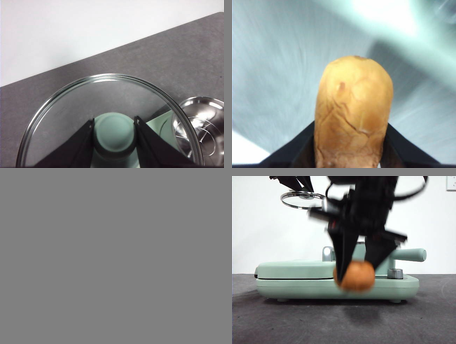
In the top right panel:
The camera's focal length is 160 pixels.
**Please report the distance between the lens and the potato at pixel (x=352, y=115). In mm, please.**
85

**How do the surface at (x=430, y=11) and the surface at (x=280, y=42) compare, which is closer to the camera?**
surface at (x=430, y=11)

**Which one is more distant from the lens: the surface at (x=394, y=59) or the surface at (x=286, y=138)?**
surface at (x=286, y=138)

